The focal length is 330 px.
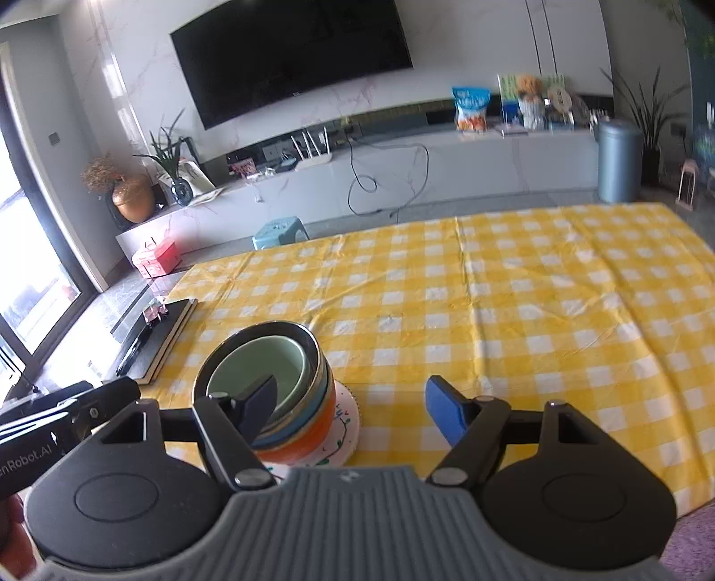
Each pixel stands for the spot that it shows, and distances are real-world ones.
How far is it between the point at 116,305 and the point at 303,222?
1.28 metres

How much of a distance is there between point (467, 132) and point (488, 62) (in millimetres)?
398

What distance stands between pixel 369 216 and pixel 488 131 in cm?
72.2

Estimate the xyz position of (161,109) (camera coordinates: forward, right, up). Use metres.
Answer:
(1.531, -1.146, 1.151)

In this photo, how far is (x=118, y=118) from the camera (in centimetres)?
157.1

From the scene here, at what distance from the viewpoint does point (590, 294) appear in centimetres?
35.6

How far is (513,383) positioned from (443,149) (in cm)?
130.3

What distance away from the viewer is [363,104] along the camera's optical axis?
1472 mm

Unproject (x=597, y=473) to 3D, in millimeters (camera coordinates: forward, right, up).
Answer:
(48, 50, -35)

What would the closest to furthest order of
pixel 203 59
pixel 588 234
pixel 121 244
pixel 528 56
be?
pixel 588 234 < pixel 528 56 < pixel 203 59 < pixel 121 244

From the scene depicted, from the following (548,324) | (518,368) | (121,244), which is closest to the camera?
(518,368)

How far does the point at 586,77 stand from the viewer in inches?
43.54

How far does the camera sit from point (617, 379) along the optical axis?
0.26m

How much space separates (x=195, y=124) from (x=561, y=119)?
1.97m

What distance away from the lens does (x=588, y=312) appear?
0.34 metres

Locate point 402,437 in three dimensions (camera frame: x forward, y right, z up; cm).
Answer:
(29.6, 4.8, -12.8)

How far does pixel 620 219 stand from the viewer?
17.83 inches

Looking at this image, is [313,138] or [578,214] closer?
[578,214]

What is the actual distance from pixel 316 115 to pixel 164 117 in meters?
0.96

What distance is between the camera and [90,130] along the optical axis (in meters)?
1.62

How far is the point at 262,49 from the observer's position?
1241mm

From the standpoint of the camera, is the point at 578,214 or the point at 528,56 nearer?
the point at 578,214

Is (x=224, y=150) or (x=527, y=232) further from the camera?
(x=224, y=150)
